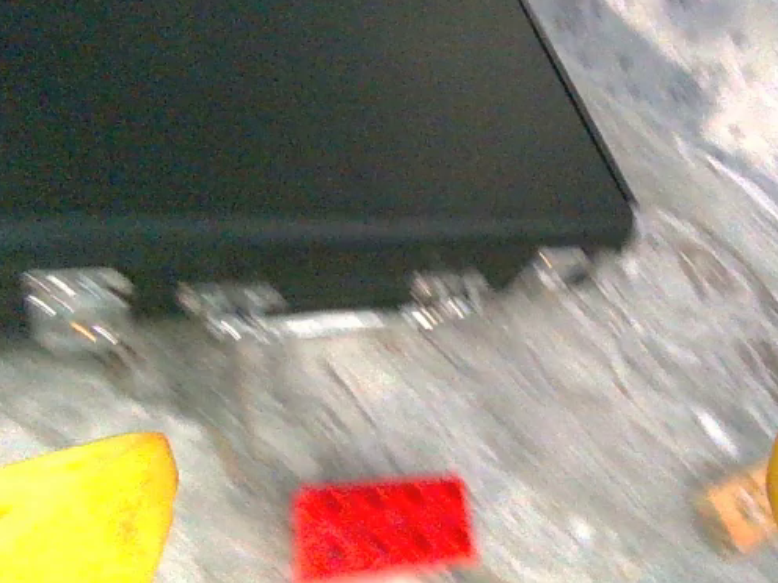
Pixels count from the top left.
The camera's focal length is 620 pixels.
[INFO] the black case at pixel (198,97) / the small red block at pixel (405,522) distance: 176 millimeters
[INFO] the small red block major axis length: 65 millimeters
